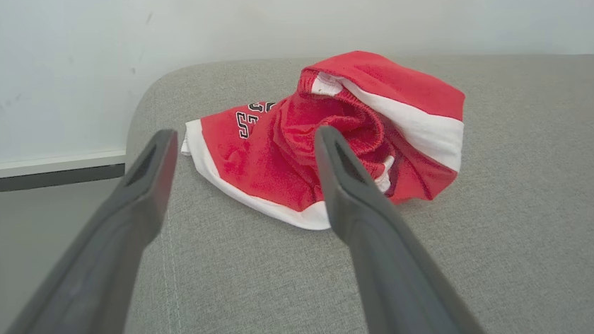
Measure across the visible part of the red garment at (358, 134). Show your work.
Actual size ~ 21.2 cm
Edges: (206, 177), (461, 105)
Size in pixels = sqrt((461 - 206)**2 + (177 - 105)**2) = 265 px
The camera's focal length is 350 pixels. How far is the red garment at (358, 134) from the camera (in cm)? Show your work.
Depth = focal length * actual size / size in pixels = 350 * 21.2 / 265 = 28.0 cm
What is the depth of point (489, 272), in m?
0.258
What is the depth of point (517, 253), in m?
0.271
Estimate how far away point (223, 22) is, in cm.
57.7
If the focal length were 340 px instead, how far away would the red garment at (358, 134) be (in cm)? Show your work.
Depth = focal length * actual size / size in pixels = 340 * 21.2 / 265 = 27.2 cm
